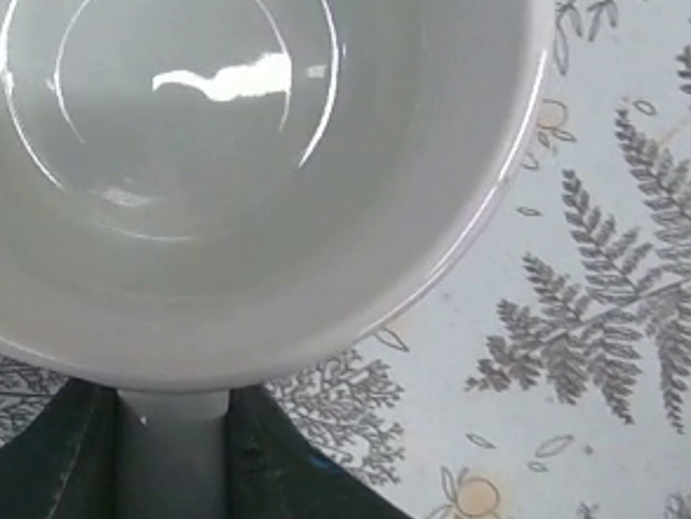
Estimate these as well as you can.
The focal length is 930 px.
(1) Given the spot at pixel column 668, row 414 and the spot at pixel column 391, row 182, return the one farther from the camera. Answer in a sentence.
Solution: The spot at pixel column 668, row 414 is further away.
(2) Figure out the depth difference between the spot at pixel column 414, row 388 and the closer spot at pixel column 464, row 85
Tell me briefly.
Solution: 10.5 cm.
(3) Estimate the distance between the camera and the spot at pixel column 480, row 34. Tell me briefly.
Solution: Estimated at 11.3 cm.
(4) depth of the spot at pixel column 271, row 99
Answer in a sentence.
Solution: The depth is 13.5 cm.
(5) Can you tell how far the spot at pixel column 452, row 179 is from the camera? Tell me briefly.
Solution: Looks like 11.1 cm.
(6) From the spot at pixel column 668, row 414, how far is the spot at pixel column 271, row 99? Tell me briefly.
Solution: roughly 14.4 cm
